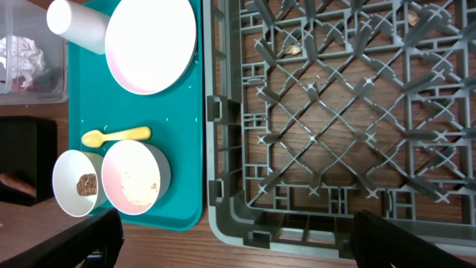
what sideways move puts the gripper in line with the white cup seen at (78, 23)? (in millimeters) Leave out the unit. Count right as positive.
-256
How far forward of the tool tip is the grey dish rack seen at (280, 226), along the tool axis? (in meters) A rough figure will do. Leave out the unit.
0.14
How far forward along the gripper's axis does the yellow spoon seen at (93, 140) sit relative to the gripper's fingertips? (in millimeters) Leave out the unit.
330
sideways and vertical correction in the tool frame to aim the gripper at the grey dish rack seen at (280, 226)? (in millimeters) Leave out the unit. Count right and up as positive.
51, -148
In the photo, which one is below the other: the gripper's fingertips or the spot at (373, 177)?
the gripper's fingertips
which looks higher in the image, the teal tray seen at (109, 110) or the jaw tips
the teal tray seen at (109, 110)
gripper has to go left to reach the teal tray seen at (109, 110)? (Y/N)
Y
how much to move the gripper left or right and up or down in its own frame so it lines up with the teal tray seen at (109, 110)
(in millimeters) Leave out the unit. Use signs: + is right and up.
-242, -80
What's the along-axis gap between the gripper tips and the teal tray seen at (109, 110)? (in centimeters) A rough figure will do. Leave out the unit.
36
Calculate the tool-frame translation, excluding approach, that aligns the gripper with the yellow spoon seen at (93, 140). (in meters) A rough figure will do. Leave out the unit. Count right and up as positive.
-0.27, -0.13
